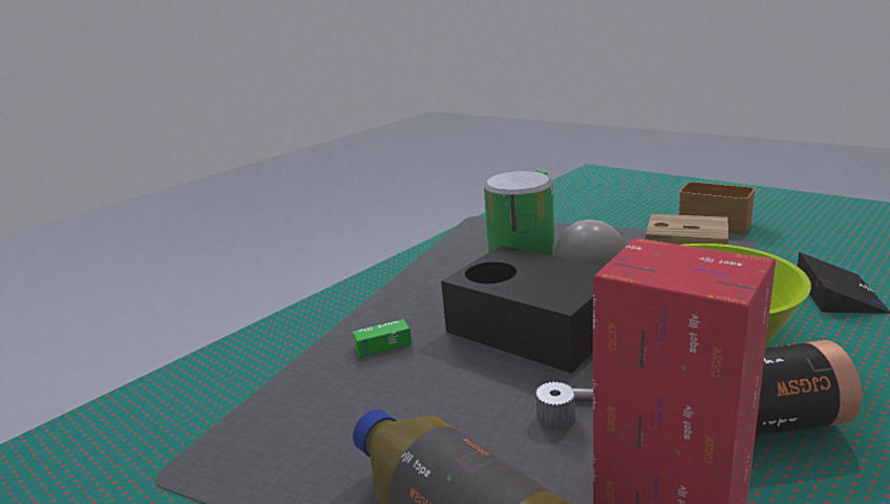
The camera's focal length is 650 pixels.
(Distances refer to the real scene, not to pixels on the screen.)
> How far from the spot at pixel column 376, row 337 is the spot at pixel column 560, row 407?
20cm.
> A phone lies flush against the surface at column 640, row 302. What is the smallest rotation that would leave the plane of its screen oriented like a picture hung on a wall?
0°.
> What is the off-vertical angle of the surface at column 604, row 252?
25°.
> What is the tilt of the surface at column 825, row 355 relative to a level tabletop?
14°.
